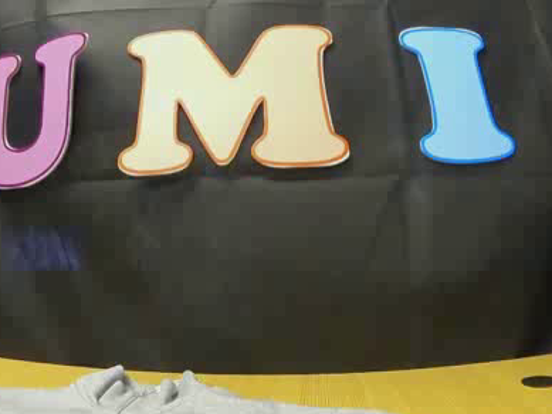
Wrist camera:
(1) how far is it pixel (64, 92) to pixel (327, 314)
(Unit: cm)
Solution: 62.9 centimeters
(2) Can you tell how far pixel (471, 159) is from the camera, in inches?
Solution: 27.0 inches
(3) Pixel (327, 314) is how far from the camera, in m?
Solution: 0.671 meters
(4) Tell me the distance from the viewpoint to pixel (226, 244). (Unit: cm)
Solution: 69.6 centimeters
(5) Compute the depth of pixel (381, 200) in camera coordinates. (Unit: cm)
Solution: 68.7 centimeters
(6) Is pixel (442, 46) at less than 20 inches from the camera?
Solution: No
